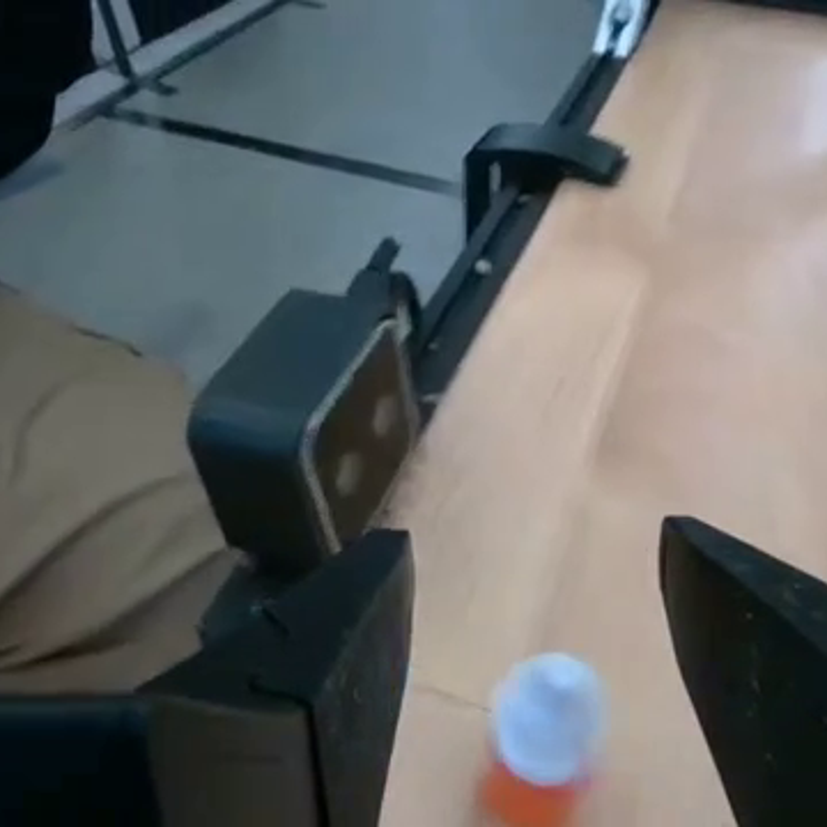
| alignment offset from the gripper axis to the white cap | right: 0.1 cm; down: 2.5 cm |
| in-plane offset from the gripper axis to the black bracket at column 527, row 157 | right: 1.3 cm; up: 4.8 cm |
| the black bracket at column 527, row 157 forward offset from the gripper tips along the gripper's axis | 22.2 cm |
